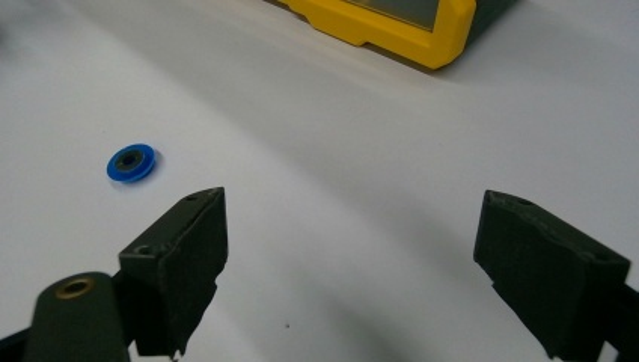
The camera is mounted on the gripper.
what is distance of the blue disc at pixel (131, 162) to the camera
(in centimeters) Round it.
20 cm.

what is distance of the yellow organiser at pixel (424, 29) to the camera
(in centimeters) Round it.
22 cm.

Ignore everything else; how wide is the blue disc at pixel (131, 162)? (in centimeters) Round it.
3 cm.

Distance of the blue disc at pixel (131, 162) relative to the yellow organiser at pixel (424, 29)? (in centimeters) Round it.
21 cm.

